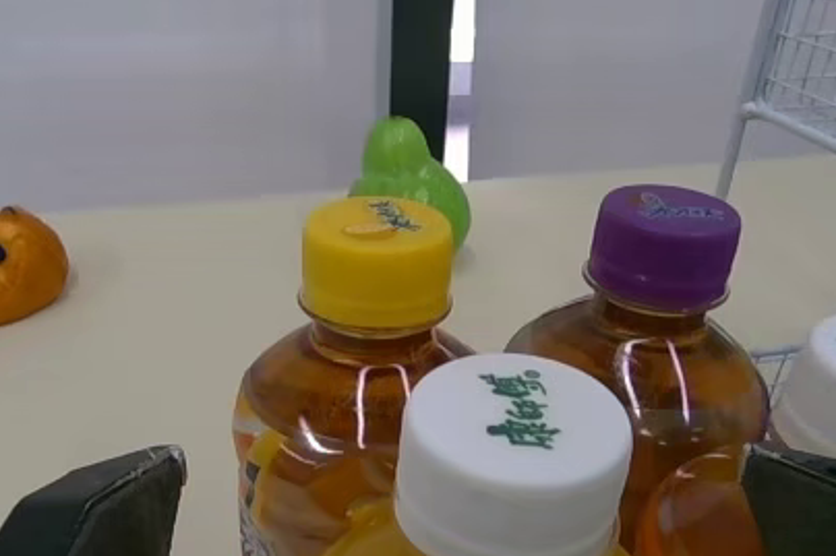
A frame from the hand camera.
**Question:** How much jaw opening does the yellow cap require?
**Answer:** 2.8 centimeters

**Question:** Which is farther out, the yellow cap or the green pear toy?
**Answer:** the green pear toy

